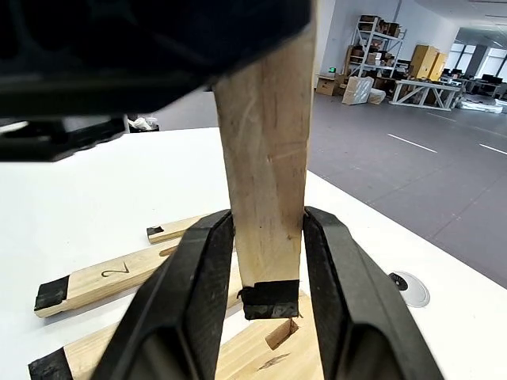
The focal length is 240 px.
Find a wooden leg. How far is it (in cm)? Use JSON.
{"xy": [264, 100], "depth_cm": 7.9}
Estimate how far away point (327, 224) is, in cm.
8.3
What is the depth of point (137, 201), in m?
0.422
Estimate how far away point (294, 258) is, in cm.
10.7
